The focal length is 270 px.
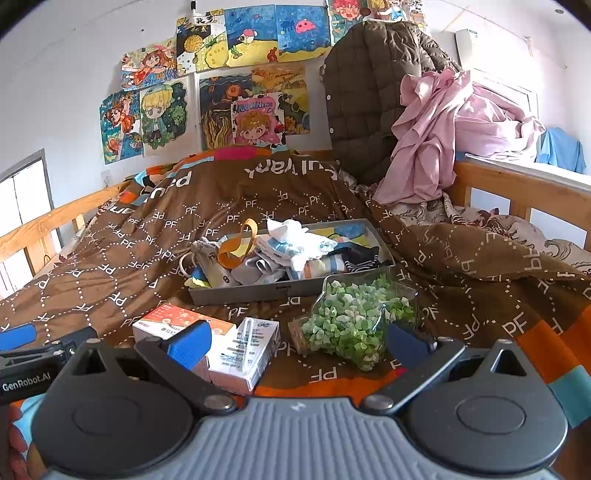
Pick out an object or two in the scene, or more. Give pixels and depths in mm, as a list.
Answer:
- orange strap (236, 247): 498 mm
- smaller white box (244, 351): 315 mm
- brown quilted coat (369, 85): 790 mm
- grey tray (259, 290): 438 mm
- orange-and-white box (174, 319): 341 mm

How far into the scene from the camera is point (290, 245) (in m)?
0.465

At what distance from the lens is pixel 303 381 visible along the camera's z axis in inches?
11.43

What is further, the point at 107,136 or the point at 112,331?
the point at 107,136

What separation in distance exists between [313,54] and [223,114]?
0.535 meters

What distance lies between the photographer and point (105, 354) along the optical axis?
0.216 feet

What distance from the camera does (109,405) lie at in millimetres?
45

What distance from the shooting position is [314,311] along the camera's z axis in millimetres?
350

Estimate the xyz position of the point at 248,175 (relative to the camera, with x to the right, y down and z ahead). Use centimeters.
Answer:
(-16.0, -25.4, 82.2)

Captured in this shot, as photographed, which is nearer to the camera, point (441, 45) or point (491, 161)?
point (491, 161)

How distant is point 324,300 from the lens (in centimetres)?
36.6

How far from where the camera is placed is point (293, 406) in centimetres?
5.6

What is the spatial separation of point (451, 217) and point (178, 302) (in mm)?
521

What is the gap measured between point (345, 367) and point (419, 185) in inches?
19.12

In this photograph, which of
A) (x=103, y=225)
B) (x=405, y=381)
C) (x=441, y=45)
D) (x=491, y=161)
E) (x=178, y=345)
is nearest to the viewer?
(x=405, y=381)

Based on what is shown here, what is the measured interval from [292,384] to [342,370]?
0.195ft

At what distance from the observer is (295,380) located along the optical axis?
0.970 feet

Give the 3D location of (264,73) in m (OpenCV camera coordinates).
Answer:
(-0.166, -0.876, 1.095)
